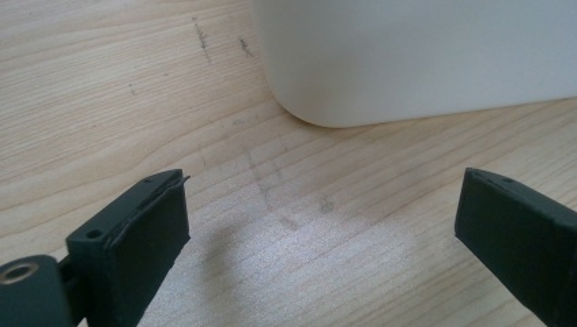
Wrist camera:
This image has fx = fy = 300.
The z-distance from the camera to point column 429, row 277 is 10.3 centimeters.
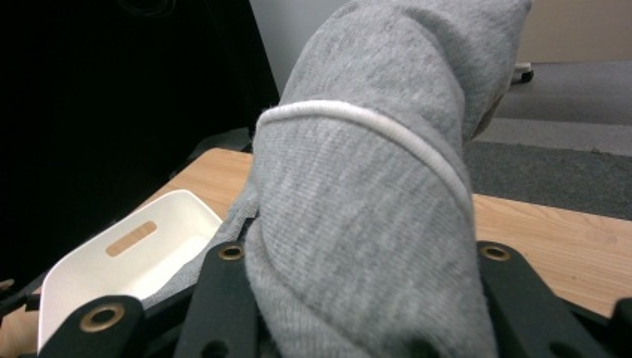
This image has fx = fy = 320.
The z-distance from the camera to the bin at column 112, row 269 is 44.7 centimeters.
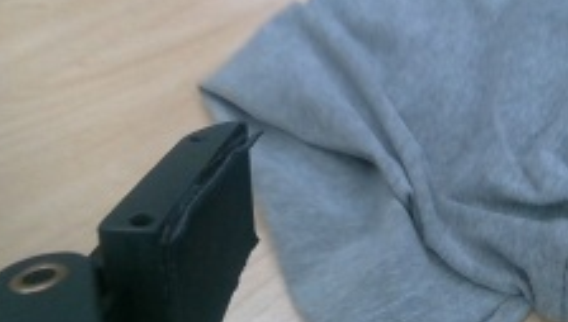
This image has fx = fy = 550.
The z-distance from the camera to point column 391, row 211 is 18.8 centimeters.
